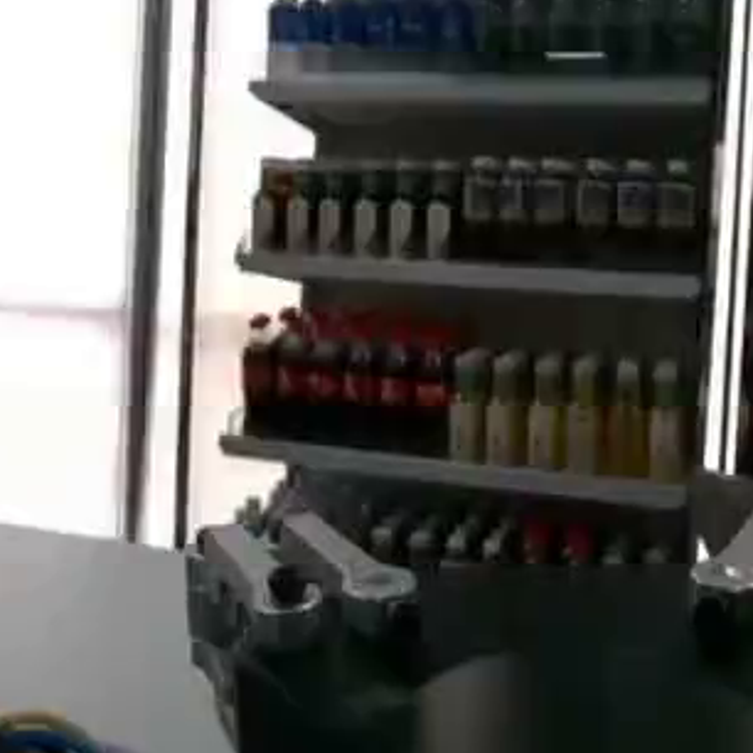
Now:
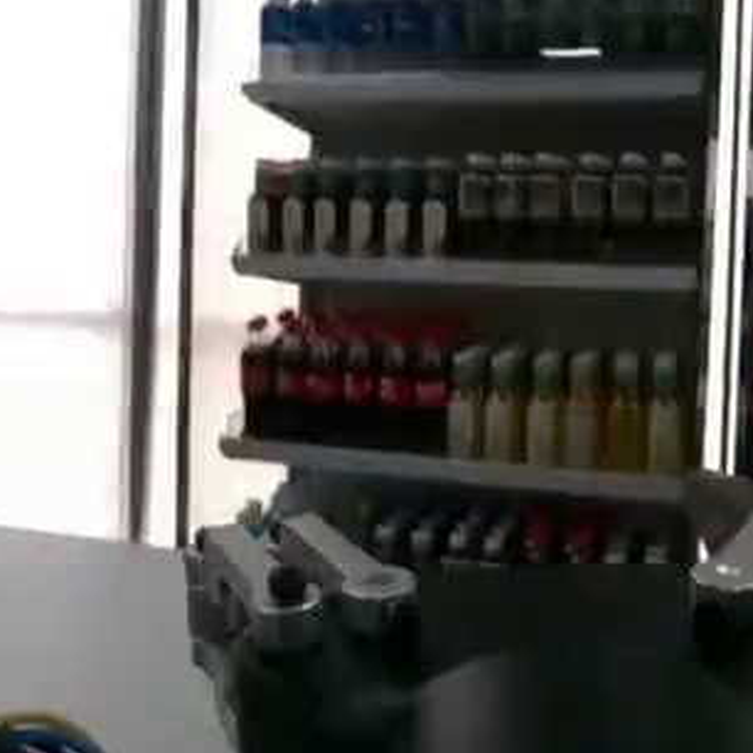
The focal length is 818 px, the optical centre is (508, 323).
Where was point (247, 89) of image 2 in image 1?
[254, 87]
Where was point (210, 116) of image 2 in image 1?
[215, 114]
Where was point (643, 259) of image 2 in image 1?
[646, 266]
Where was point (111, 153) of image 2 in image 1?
[115, 147]
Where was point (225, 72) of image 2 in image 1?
[231, 70]
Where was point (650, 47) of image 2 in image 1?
[658, 55]
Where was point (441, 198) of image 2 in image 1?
[446, 200]
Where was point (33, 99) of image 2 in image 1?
[37, 91]
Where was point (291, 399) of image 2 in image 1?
[292, 398]
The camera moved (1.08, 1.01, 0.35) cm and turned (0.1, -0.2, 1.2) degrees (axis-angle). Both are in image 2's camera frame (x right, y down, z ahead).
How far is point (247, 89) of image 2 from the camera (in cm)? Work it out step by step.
Same point in image 1: (254, 87)
Lens distortion: small
Without the rotation = (254, 87) rotated by (-0.1, 0.2, -1.2) degrees = (252, 94)
Parallax in x = 252 − 247 = 5 px, too small to triangulate
Estimated depth ≈ 163.6 cm
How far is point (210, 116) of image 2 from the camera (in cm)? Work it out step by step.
Same point in image 1: (215, 114)
Lens distortion: small
Without the rotation = (215, 114) rotated by (-0.1, 0.2, -1.2) degrees = (214, 122)
Parallax in y = 122 − 116 = 6 px, too small to triangulate
Estimated depth ≈ 229.8 cm
